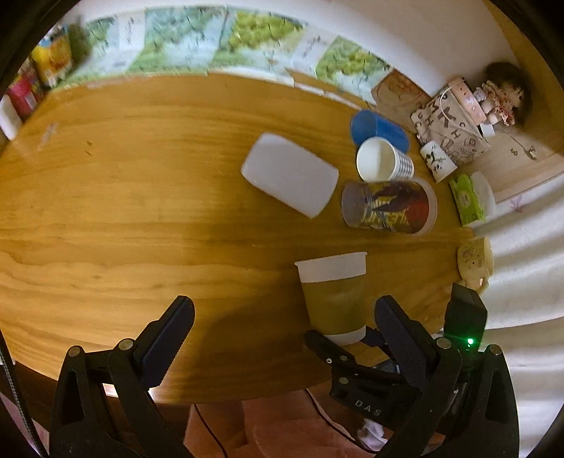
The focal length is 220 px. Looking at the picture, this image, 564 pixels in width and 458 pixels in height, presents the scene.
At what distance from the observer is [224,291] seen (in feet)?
0.658

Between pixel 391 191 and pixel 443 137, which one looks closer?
pixel 391 191

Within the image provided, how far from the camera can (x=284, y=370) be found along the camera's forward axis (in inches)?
7.83

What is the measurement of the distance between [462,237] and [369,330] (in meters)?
0.443

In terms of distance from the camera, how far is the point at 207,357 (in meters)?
0.177

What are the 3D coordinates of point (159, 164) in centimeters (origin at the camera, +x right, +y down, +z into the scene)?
(-13.8, -8.0, 20.6)

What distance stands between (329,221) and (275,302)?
11.9 cm

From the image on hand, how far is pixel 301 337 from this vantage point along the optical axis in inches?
8.48

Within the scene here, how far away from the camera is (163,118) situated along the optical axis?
0.220m

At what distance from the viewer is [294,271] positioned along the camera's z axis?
232 millimetres

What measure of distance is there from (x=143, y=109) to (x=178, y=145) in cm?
9.3

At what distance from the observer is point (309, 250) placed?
0.245 m

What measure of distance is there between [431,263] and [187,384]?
0.420 metres

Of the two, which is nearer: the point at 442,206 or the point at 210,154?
the point at 210,154

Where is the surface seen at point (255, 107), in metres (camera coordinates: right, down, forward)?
(-0.039, -0.185, 0.274)

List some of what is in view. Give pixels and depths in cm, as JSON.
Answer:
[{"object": "translucent white cup", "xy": [289, 179], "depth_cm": 20.4}, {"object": "striped paper cup", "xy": [382, 163], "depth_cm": 27.7}, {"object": "blue cup", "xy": [377, 130], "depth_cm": 27.8}, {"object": "printed cup", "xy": [388, 207], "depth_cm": 22.7}]

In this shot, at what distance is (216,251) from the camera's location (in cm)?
20.8

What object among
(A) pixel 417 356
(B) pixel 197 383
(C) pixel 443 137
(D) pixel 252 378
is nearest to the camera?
(A) pixel 417 356
